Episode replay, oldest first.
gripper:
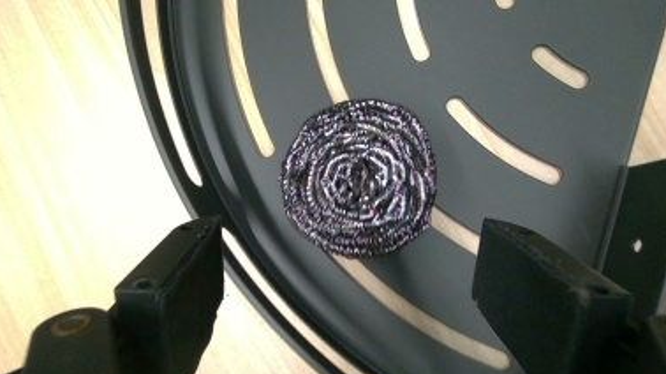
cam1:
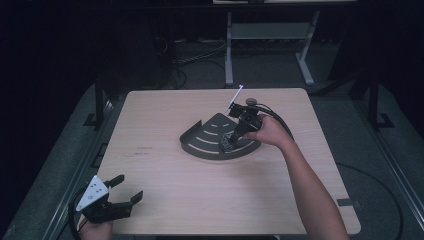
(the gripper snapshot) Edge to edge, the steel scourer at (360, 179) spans 5.4 cm.
